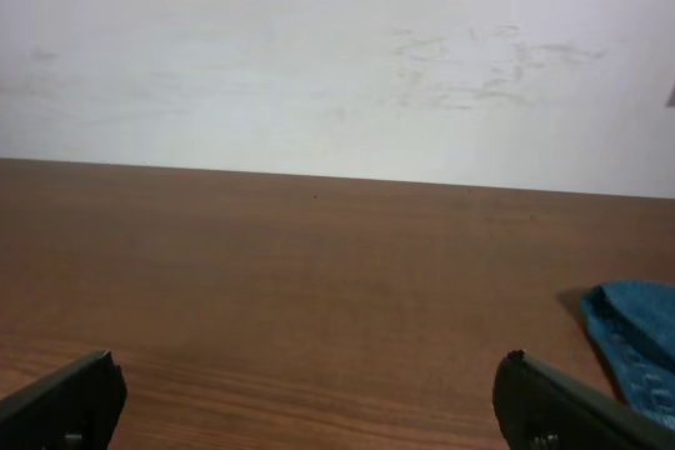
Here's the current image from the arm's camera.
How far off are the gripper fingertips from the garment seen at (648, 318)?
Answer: 34.7 cm.
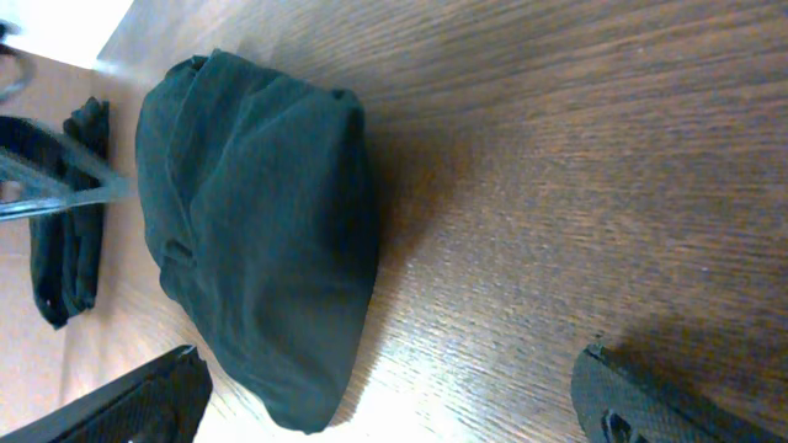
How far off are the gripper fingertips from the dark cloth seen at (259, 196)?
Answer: 7.1 cm.
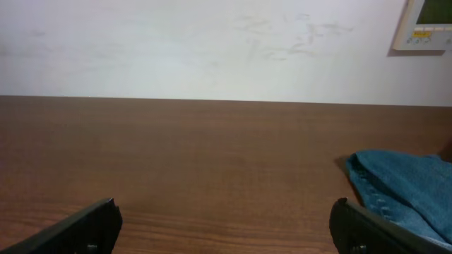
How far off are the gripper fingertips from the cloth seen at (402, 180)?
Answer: 33.3 cm.
